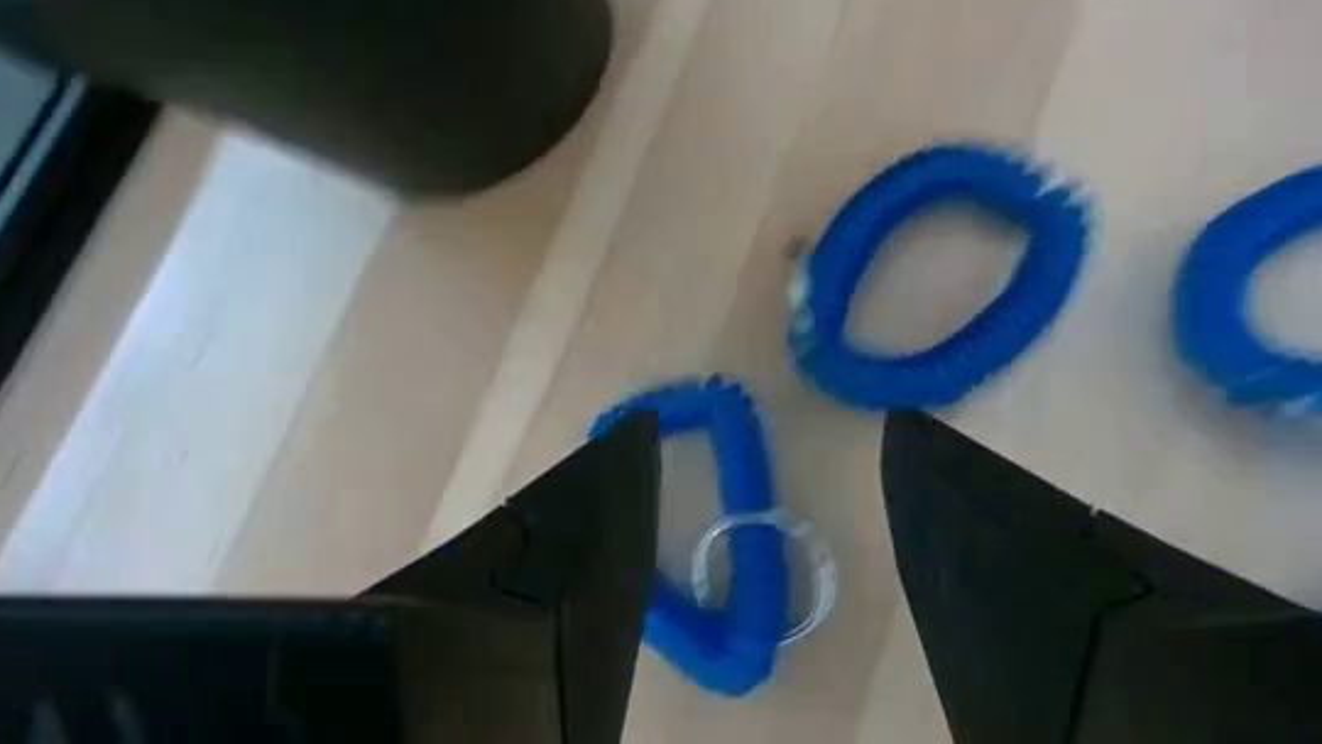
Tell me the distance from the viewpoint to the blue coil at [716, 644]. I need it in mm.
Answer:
Approximately 137 millimetres
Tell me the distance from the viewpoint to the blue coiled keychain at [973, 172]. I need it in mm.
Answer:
Approximately 150 millimetres
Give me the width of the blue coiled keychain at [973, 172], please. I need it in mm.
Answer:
Approximately 58 millimetres
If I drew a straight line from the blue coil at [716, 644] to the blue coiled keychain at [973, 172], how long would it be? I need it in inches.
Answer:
Approximately 3.9 inches
